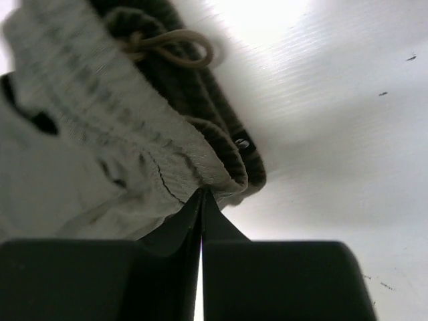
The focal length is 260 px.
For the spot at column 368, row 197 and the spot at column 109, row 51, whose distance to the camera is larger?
The spot at column 368, row 197
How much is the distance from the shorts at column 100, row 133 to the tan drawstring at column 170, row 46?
8.4 cm
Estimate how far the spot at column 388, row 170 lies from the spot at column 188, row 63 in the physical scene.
15.5 cm
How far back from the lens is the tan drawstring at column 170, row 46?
17.3 cm
